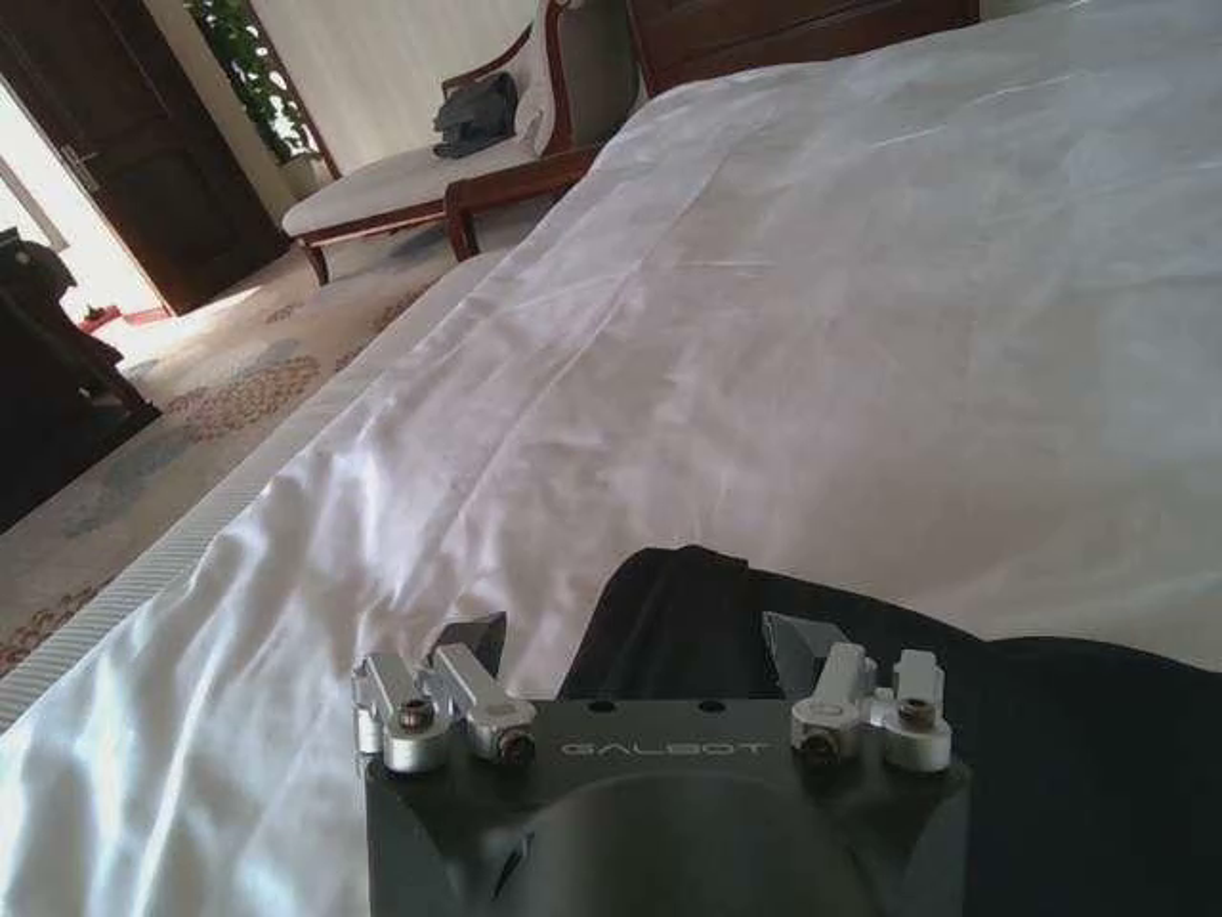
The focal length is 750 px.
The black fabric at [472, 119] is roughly 0.35 m across.
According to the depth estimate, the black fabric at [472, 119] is 3.13 m from the camera.
